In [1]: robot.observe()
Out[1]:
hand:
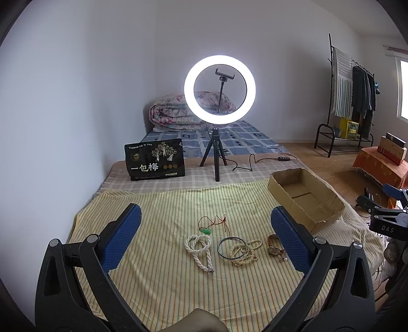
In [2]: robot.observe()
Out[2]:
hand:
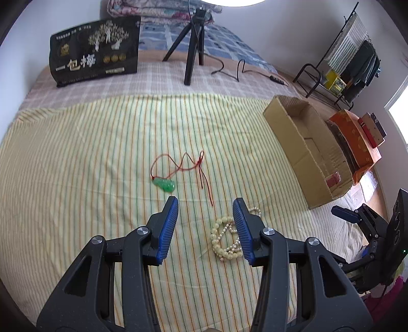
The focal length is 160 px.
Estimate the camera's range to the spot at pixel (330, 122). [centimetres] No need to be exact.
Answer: 129
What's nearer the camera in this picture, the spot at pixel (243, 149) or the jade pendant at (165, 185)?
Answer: jade pendant at (165, 185)
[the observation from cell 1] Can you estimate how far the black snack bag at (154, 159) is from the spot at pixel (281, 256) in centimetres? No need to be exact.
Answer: 54
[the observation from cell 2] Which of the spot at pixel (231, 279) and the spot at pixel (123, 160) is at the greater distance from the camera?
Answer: spot at pixel (123, 160)
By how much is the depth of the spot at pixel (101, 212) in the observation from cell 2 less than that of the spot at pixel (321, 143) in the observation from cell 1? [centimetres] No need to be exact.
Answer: 178
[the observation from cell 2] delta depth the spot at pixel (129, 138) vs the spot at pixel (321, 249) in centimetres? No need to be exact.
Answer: 17
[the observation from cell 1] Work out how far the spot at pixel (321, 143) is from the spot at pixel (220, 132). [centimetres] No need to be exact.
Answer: 180
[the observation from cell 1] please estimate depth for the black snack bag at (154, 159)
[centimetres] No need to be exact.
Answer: 59
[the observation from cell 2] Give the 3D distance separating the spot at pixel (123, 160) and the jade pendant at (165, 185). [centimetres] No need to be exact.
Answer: 7
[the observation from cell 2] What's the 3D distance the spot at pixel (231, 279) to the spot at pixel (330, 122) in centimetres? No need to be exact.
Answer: 185
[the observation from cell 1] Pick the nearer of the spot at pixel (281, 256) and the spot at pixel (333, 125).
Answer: spot at pixel (281, 256)
